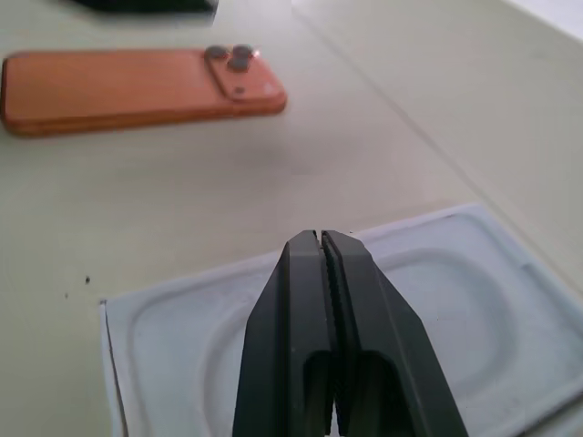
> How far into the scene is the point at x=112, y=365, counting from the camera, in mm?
108 mm
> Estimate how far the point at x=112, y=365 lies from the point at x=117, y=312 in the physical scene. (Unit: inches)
0.7 in
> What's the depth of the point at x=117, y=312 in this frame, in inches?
4.7 in
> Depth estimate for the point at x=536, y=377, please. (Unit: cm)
13.4 cm
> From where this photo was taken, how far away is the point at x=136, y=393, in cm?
10.5 cm
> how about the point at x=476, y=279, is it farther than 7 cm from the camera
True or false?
true
